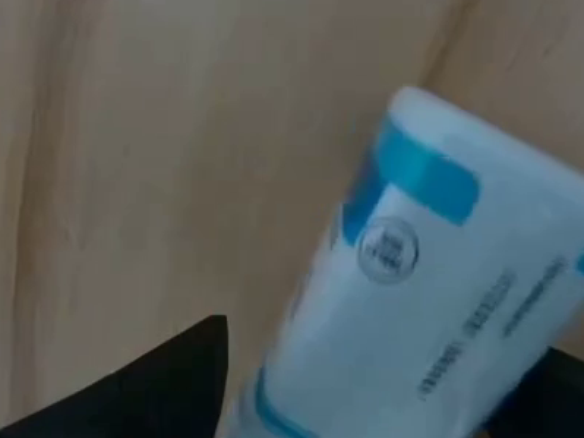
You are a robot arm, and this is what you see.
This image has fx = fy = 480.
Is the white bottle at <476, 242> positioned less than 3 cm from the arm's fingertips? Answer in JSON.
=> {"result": false}
